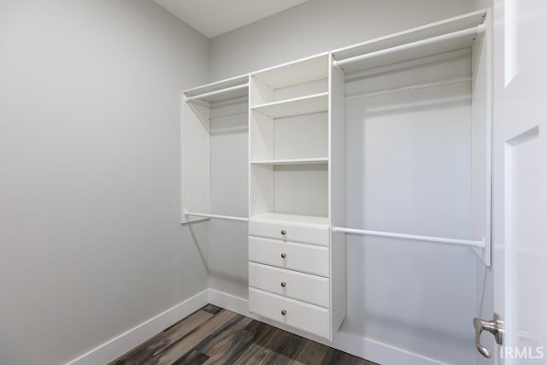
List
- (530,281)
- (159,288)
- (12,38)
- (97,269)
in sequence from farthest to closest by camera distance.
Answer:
(159,288) → (97,269) → (12,38) → (530,281)

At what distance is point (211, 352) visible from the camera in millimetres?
1823

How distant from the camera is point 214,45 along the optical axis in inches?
98.3

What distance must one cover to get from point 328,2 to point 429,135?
1273 millimetres

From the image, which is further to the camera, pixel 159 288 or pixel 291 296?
pixel 159 288

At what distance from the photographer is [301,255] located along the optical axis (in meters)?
1.62

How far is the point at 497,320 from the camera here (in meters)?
0.59

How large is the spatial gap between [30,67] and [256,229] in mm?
1662

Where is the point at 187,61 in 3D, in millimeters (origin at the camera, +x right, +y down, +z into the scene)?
(-815, -1152, 2297)

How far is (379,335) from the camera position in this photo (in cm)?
174

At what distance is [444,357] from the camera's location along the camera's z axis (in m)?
1.54

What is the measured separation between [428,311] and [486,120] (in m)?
1.22

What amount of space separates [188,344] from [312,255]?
1.27 metres

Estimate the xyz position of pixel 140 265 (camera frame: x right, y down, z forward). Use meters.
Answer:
(-1.07, 0.66, 1.94)

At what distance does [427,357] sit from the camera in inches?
62.5

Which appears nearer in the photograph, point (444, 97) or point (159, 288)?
point (444, 97)

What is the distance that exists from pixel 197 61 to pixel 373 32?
1617mm

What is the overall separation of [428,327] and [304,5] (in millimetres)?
2548

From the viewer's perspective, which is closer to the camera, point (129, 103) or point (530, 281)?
point (530, 281)

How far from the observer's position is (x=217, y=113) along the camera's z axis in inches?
98.0

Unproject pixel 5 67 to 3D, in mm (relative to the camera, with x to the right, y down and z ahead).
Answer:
(-1428, -611, 1290)

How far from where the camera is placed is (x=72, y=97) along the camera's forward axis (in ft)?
5.08

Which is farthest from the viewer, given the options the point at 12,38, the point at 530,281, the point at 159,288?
the point at 159,288
